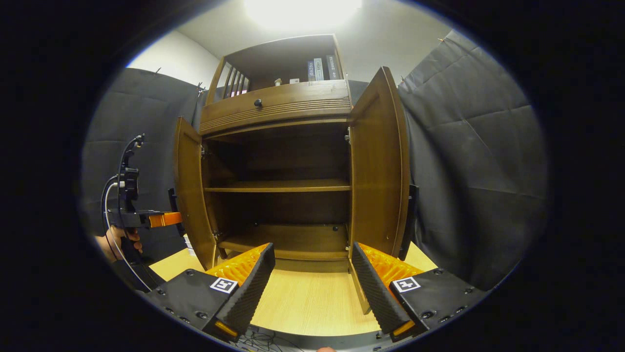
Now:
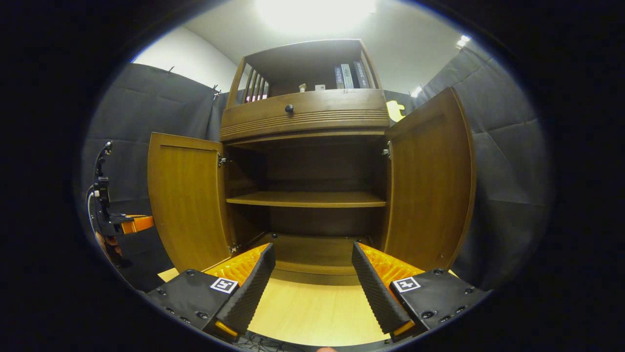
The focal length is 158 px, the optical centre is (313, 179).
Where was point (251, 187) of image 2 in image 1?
[230, 178]
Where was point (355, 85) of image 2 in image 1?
[325, 77]
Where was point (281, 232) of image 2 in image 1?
[259, 219]
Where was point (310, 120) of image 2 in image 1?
[279, 111]
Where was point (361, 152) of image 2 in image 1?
[334, 142]
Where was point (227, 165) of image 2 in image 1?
[206, 158]
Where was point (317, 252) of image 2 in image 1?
[294, 238]
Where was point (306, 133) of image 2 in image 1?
[272, 125]
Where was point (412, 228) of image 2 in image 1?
[367, 209]
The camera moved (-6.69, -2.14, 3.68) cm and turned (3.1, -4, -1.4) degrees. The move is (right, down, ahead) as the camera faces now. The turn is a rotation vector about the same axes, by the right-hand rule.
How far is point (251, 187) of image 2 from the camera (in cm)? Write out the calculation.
Same point in image 1: (230, 178)
Lens distortion: too large to triangulate
Depth ≈ 65.8 cm
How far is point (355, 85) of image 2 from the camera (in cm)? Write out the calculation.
Same point in image 1: (325, 77)
Lens distortion: too large to triangulate
Depth ≈ 54.1 cm
